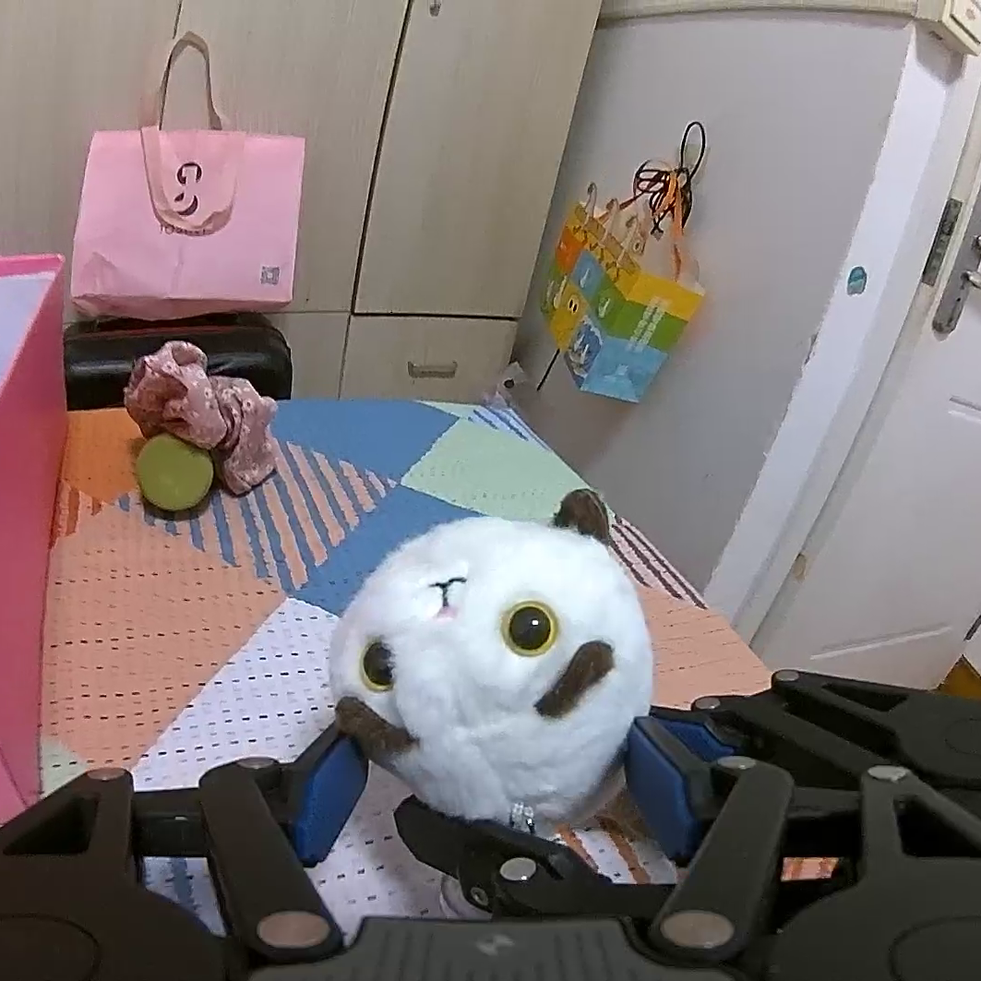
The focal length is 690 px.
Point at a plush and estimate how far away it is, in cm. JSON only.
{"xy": [492, 674], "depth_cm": 13.1}
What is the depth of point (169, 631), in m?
0.260
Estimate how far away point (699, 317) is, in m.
0.861
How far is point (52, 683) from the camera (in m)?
0.222
